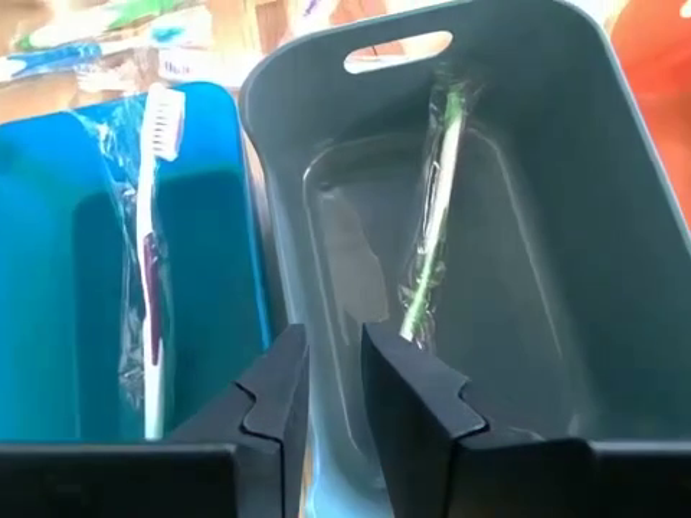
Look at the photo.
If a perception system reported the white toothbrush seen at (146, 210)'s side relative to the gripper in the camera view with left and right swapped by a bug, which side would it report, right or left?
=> Right
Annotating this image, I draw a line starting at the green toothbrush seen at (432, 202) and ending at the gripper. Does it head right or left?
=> Left
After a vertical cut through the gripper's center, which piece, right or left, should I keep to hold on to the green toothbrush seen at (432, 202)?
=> Right
